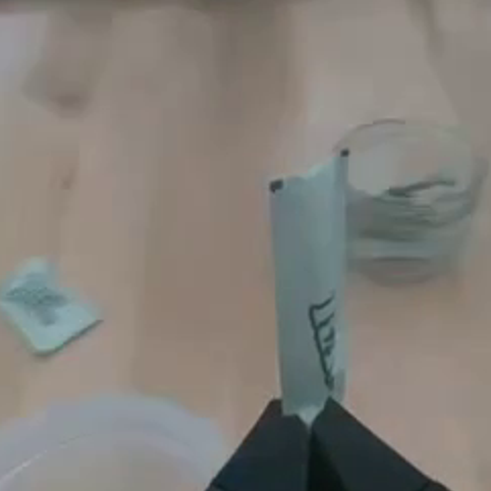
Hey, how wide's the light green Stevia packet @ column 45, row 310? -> 0.030 meters
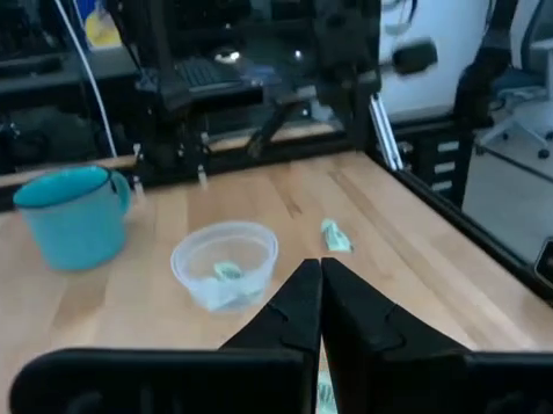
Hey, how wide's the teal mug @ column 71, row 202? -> 0.138 meters
